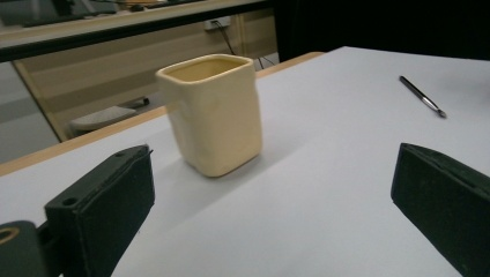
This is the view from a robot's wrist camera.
larger camera distance the pen located at 413,88 or the beige square cup located at 206,84: pen
width of the beige square cup located at 206,84 in scene (millimeters): 93
real length of the beige square cup located at 206,84 (millimeters): 133
true distance the pen located at 413,88 to the beige square cup located at 206,84 (millimeters): 351
